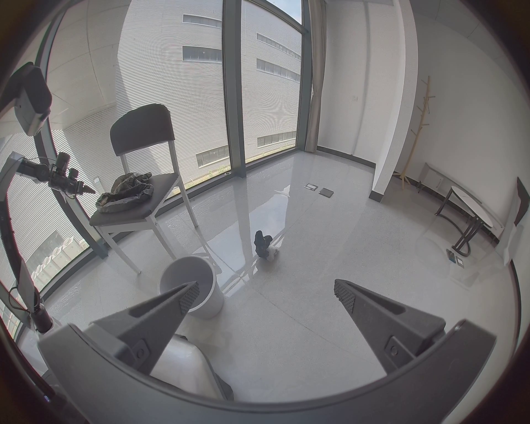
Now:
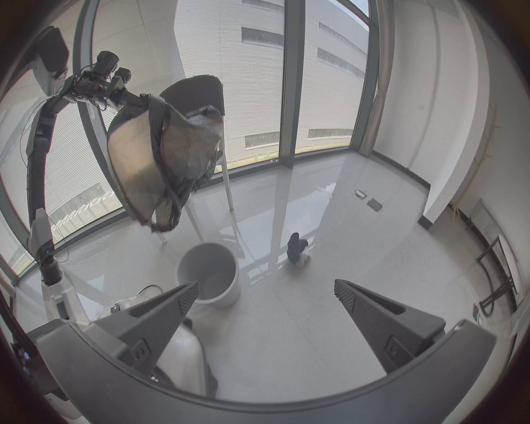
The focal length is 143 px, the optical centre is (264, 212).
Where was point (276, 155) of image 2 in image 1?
[229, 168]
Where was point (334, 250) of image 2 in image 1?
[299, 239]
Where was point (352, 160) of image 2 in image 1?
[301, 159]
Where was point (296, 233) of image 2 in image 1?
[259, 231]
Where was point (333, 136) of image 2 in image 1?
[281, 140]
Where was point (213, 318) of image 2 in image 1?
[205, 330]
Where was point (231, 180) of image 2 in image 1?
[191, 199]
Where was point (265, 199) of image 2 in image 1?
[226, 210]
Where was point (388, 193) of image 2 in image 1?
[338, 180]
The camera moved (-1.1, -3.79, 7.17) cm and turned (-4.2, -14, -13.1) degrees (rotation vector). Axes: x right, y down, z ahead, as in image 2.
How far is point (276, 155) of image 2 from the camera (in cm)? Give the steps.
Same point in image 1: (229, 168)
Lens distortion: small
With the camera's turn undone = (229, 168) rotated by (4.2, 14, 13.1) degrees = (276, 154)
Disparity in y = 154 − 155 = -1 px, too small to triangulate
Estimated depth ≈ 148.7 cm
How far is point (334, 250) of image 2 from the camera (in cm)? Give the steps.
Same point in image 1: (299, 239)
Lens distortion: too large to triangulate
Estimated depth ≈ 76.4 cm
